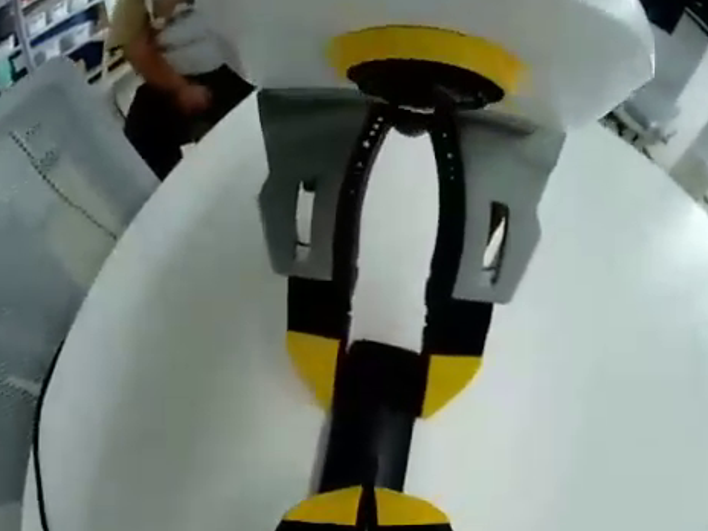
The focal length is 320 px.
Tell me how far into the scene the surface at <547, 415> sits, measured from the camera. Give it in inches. That's 5.9 inches.
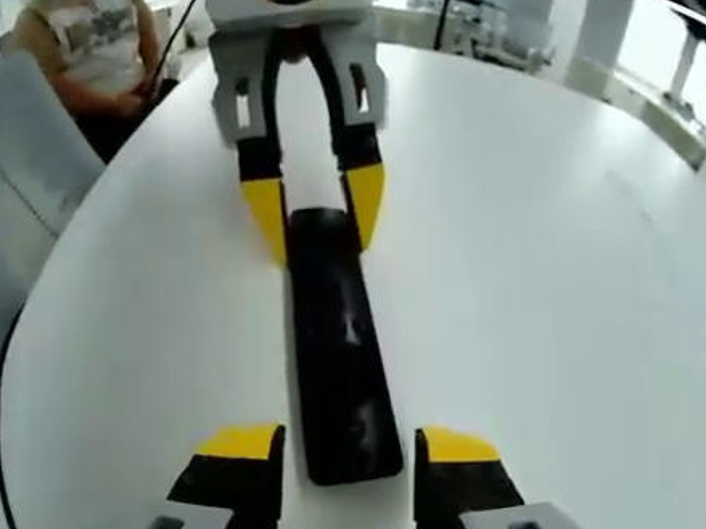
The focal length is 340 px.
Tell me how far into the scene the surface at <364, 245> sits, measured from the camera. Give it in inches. That's 7.3 inches.
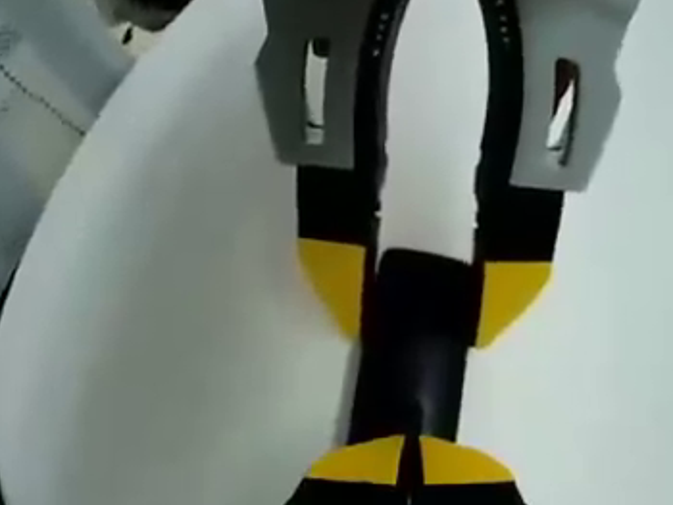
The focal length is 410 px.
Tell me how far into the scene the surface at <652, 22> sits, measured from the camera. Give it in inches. That's 9.5 inches.
